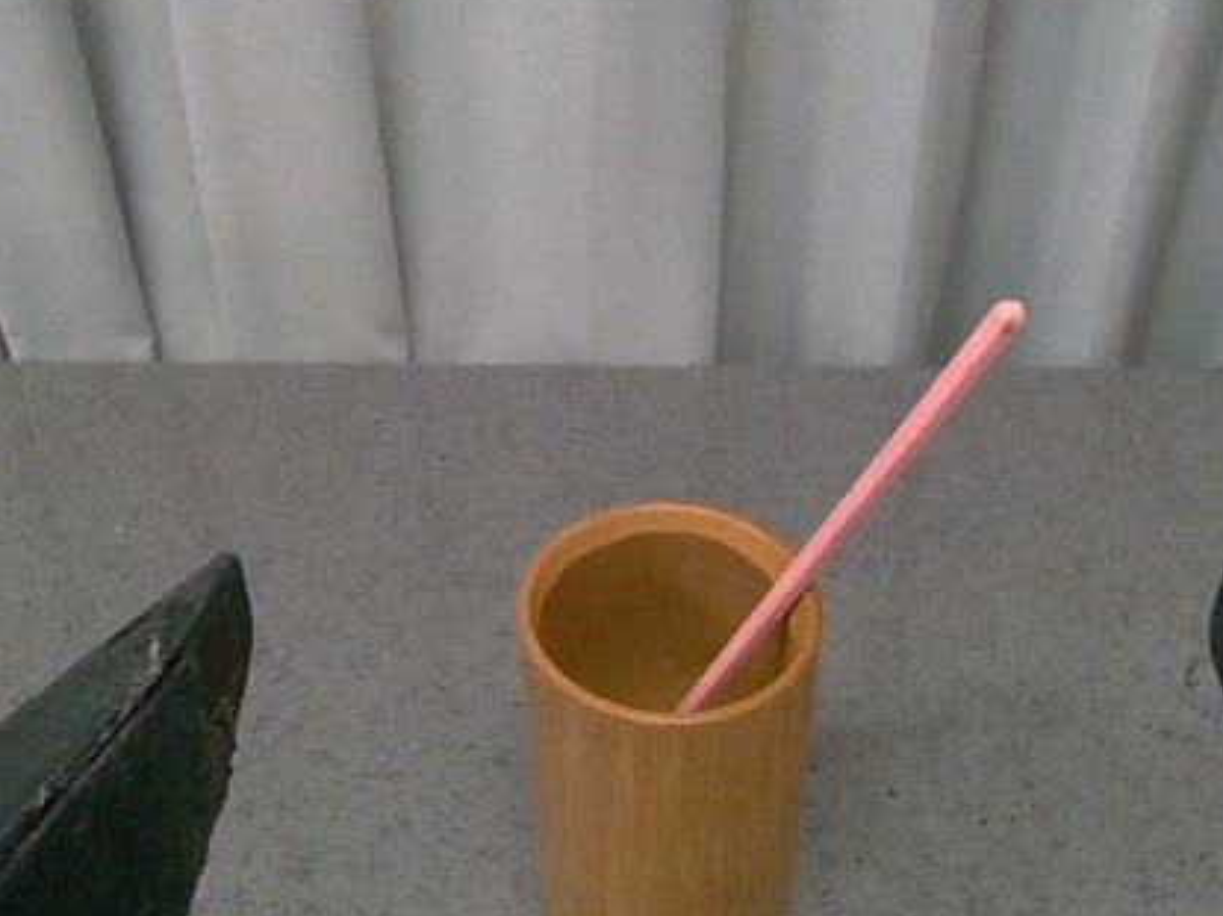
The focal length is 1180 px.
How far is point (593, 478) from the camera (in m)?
0.558
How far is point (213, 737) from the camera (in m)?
0.091
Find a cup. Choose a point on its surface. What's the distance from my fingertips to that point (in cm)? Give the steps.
Where the fingertips would meet: pixel (703, 587), depth ≈ 10.0 cm
Cup: pixel (664, 817), depth ≈ 29.2 cm
Ahead = object depth - fingertip depth = 29.2 - 10.0 = 19.2 cm
Right of the fingertips ≈ 0.5 cm
Down from the fingertips ≈ 10.1 cm
Total distance = sqrt(ahead^2 + right^2 + down^2) = sqrt(19.2^2 + 0.5^2 + 10.1^2) = 21.7 cm
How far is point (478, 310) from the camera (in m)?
0.650
